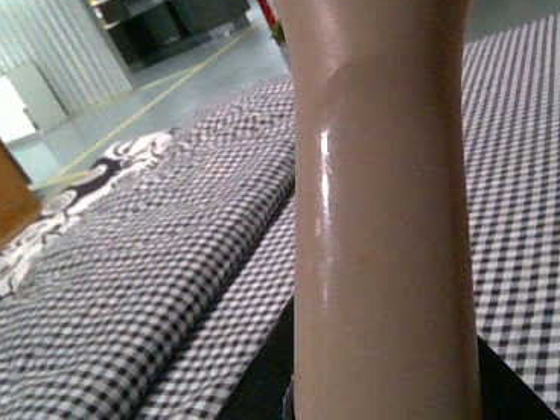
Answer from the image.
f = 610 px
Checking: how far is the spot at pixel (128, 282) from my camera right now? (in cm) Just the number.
98.7
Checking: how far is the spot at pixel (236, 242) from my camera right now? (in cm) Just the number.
102.9
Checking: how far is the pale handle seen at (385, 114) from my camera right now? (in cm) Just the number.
7.4
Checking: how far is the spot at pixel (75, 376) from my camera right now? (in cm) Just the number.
80.6
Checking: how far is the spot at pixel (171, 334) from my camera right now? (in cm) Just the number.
88.1
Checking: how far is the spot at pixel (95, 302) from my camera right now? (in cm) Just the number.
97.8
